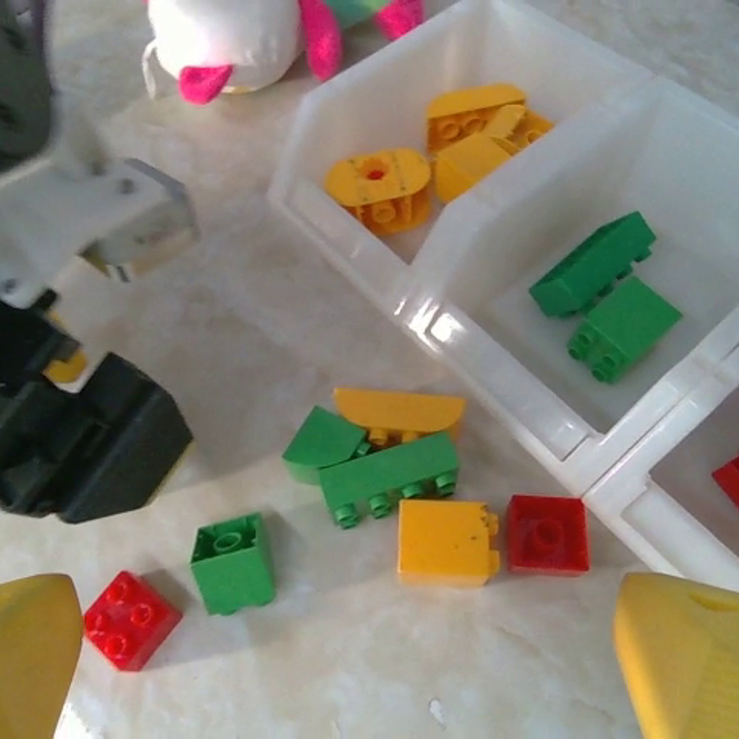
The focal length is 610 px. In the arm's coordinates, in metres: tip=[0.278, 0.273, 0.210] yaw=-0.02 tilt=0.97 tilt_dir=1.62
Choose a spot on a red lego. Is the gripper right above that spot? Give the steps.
Red lego: pixel (131, 619)
Where the gripper would land: (393, 676)
Offset right in the image ≈ -0.113 m
Offset up in the image ≈ 0.023 m
Image right, in the arm's axes = (cos(yaw), sin(yaw)) = (cos(-0.02), sin(-0.02)) = (1.000, -0.020)
Image up, in the arm's axes = (-sin(yaw), cos(yaw)) = (0.020, 1.000)
Move = offset right × image right + offset up × image up = -0.113 × (1.000, -0.020) + 0.023 × (0.020, 1.000) = (-0.113, 0.025) m
Goal = tip + move = (0.278, 0.273) + (-0.113, 0.025) = (0.165, 0.298) m
Distance to move = √((-0.113)² + 0.025²) = 0.116 m
Lined up (within 0.02 m)? 0.116 ≥ 0.02, so no
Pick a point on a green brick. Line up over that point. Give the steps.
Green brick: pixel (230, 558)
Where the gripper would land: (393, 676)
Offset right in the image ≈ -0.069 m
Offset up in the image ≈ 0.047 m
Image right, in the arm's axes = (cos(yaw), sin(yaw)) = (cos(-0.02), sin(-0.02)) = (1.000, -0.020)
Image up, in the arm's axes = (-sin(yaw), cos(yaw)) = (0.020, 1.000)
Move = offset right × image right + offset up × image up = -0.069 × (1.000, -0.020) + 0.047 × (0.020, 1.000) = (-0.068, 0.048) m
Goal = tip + move = (0.278, 0.273) + (-0.068, 0.048) = (0.210, 0.321) m
Distance to move = √((-0.068)² + 0.048²) = 0.083 m
Lined up to begin with (within 0.02 m)? 0.083 ≥ 0.02, so no
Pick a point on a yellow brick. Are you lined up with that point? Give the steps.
Yellow brick: pixel (445, 535)
Where the gripper would land: (393, 676)
Offset right in the image ≈ 0.026 m
Offset up in the image ≈ 0.054 m
Image right, in the arm's axes = (cos(yaw), sin(yaw)) = (cos(-0.02), sin(-0.02)) = (1.000, -0.020)
Image up, in the arm's axes = (-sin(yaw), cos(yaw)) = (0.020, 1.000)
Move = offset right × image right + offset up × image up = 0.026 × (1.000, -0.020) + 0.054 × (0.020, 1.000) = (0.027, 0.053) m
Goal = tip + move = (0.278, 0.273) + (0.027, 0.053) = (0.305, 0.326) m
Distance to move = √(0.027² + 0.053²) = 0.059 m
Lined up (within 0.02 m)? 0.059 ≥ 0.02, so no
